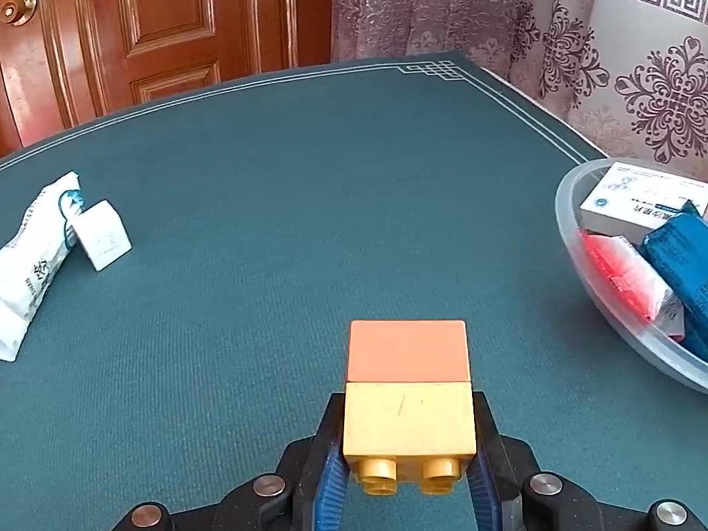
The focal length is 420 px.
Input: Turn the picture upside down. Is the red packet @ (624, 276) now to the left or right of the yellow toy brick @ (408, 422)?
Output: Left.
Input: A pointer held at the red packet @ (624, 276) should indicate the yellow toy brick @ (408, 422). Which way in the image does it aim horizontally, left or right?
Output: Left.
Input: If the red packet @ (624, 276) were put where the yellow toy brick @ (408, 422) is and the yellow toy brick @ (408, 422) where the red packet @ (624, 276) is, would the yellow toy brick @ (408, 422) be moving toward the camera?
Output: No.
